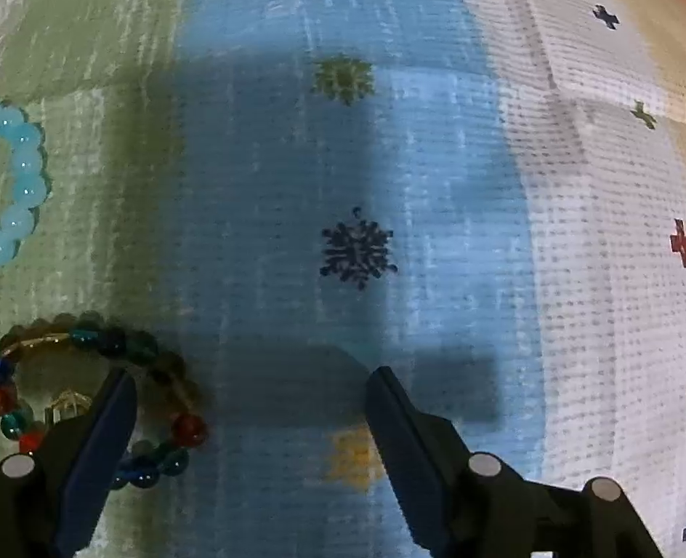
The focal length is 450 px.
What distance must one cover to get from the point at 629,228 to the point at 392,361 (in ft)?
0.35

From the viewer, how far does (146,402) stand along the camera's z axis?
11.4 centimetres

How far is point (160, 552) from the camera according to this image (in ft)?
0.34

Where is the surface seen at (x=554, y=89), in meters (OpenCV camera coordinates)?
(0.089, -0.073, 0.154)

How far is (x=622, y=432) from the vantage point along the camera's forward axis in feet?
0.42

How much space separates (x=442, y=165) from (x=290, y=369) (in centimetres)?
7.9

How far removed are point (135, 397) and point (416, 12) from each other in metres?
0.17

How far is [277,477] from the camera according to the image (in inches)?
4.48

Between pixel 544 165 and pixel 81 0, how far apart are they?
0.20 meters

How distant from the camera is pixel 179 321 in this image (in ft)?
0.39

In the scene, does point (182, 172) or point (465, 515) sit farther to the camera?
point (182, 172)

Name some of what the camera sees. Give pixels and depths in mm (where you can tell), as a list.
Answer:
- striped cloth (399,125): 141 mm
- multicoloured bead bracelet (80,358)

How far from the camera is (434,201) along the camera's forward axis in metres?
0.14

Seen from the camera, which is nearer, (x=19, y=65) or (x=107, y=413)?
(x=107, y=413)

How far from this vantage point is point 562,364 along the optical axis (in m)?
0.13

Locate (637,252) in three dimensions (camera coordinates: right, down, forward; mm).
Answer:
(114, -9, 143)

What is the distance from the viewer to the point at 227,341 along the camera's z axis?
121mm

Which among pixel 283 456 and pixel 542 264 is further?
pixel 542 264
